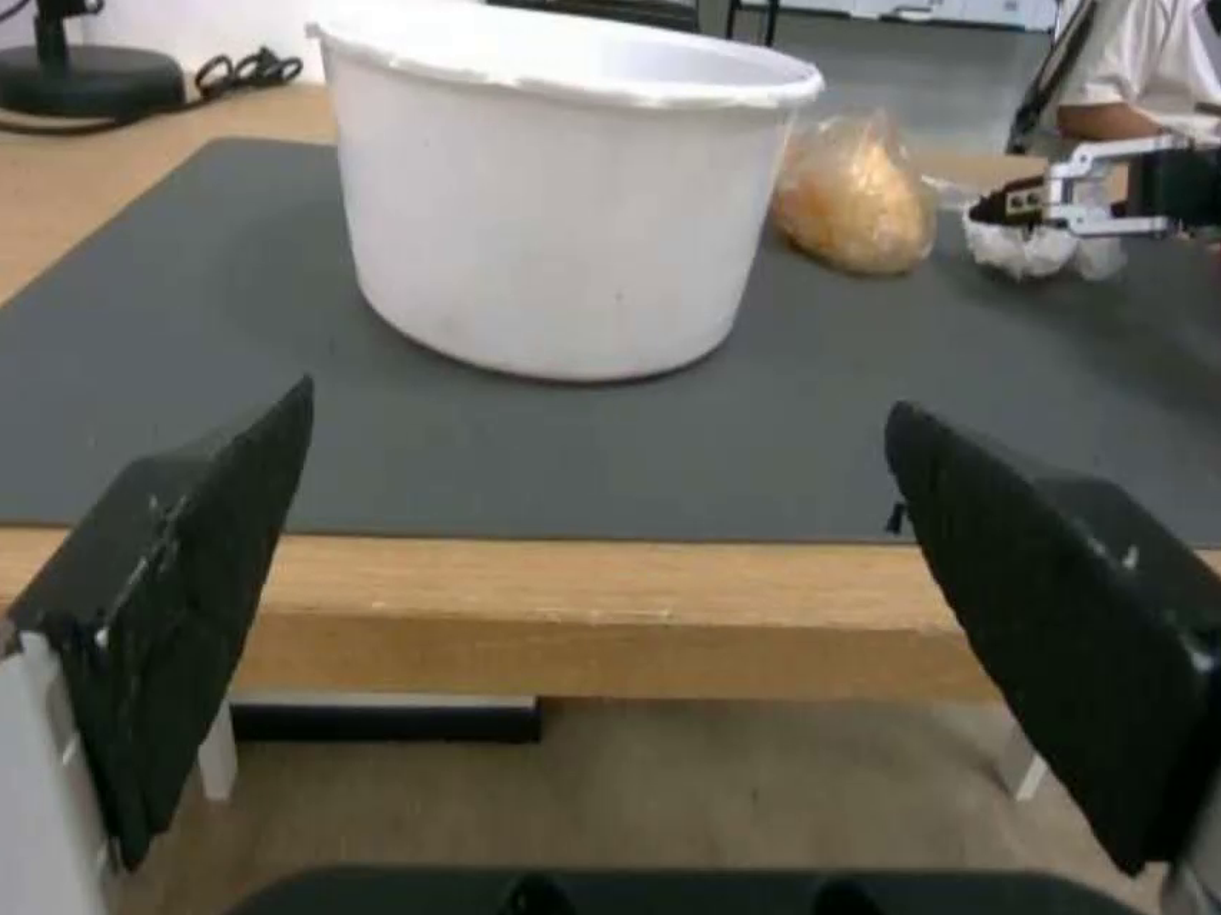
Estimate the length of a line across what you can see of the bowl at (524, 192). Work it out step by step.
Physical size ≈ 18.3 cm
Endpoints: (340, 168), (763, 224)
Size in the image = √((763 - 340)² + (224 - 168)²) = 427 px
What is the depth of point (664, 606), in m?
0.222
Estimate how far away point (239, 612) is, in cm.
9.8
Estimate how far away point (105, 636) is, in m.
0.069
